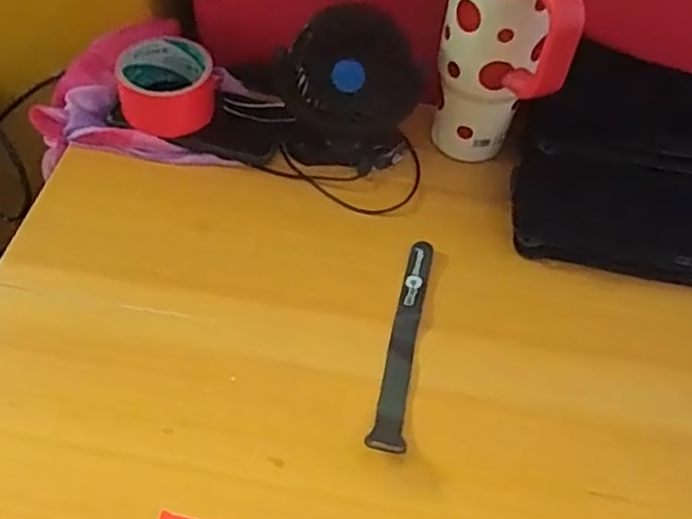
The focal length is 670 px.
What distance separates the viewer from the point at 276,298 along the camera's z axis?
1.818ft

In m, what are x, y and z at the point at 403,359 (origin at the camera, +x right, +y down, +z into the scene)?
(0.043, 0.075, 0.509)

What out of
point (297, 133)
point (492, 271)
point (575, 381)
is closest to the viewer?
point (575, 381)

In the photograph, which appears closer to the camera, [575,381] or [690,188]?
[575,381]

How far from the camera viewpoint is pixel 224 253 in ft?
1.886

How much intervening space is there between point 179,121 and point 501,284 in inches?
12.78

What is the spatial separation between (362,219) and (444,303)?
0.111 metres

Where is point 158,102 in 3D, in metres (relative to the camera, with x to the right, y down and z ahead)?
(-0.172, -0.144, 0.608)

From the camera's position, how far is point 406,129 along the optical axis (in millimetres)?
648

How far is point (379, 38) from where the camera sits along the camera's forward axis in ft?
1.901

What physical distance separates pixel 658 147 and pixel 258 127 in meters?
0.367

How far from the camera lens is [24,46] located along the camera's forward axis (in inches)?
33.01

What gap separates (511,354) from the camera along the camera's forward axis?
0.513m

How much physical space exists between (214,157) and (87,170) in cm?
11.6

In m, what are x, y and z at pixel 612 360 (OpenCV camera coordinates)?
(0.193, 0.074, 0.499)

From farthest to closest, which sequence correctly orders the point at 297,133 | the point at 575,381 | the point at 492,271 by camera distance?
the point at 297,133 → the point at 492,271 → the point at 575,381

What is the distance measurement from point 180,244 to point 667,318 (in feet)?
1.295

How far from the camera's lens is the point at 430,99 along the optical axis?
0.642 meters

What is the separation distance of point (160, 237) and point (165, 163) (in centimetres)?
8.3

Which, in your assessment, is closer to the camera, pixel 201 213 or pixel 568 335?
pixel 568 335

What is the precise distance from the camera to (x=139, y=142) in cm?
62.0

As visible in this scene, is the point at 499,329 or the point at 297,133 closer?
the point at 499,329

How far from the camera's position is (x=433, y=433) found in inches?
18.64
